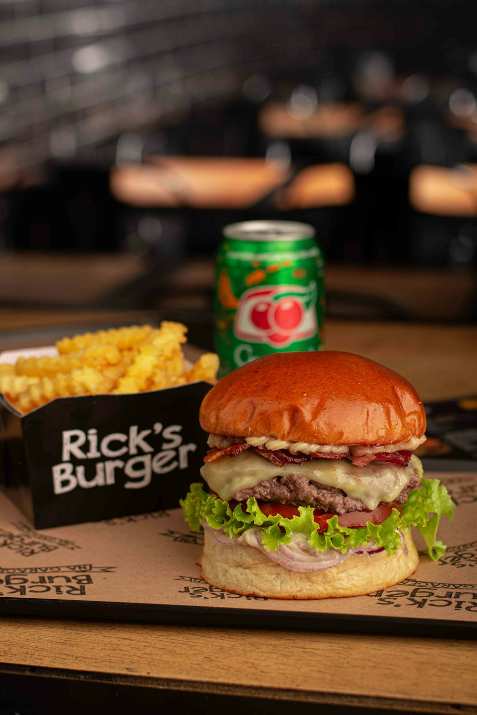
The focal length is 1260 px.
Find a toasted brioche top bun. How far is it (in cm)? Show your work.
Pixel: (315, 402)
Edges: (206, 397), (422, 406)
Apparent size = √((422 - 206)² + (406 - 397)²) = 216 px
Physical size ≈ 10.6 cm
Depth = focal length × physical size / apparent size = 1260 × 10.6 / 216 = 61.8 cm
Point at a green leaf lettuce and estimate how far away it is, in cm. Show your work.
Pixel: (335, 532)
Edges: (184, 517), (451, 519)
Apparent size = √((451 - 184)² + (519 - 517)²) = 267 px
Physical size ≈ 12.9 cm
Depth = focal length × physical size / apparent size = 1260 × 12.9 / 267 = 60.9 cm
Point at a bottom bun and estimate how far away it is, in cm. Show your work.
Pixel: (302, 585)
Edges: (202, 570), (412, 572)
Apparent size = √((412 - 202)² + (572 - 570)²) = 210 px
Physical size ≈ 10.2 cm
Depth = focal length × physical size / apparent size = 1260 × 10.2 / 210 = 61.2 cm
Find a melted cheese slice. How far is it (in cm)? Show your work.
Pixel: (314, 471)
Edges: (200, 471), (421, 475)
Apparent size = √((421 - 200)² + (475 - 471)²) = 221 px
Physical size ≈ 10.7 cm
Depth = focal length × physical size / apparent size = 1260 × 10.7 / 221 = 61.0 cm
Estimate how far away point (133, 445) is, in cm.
71.1
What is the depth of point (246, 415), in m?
0.611
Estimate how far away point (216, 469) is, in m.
0.626
